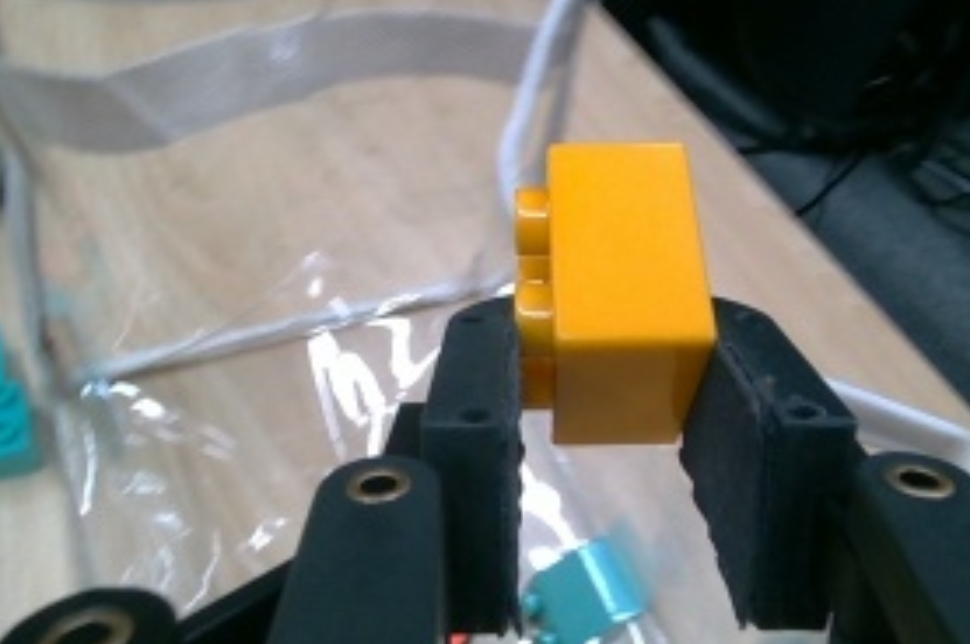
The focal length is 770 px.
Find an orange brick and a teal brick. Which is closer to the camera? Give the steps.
Orange brick: pixel (618, 292), depth ~ 9.4 cm
Teal brick: pixel (586, 586), depth ~ 28.2 cm
Comparison: 9.4 < 28.2
Closer to the camera: orange brick
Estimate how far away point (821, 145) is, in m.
1.69
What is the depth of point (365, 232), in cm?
40.6
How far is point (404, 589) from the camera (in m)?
0.06
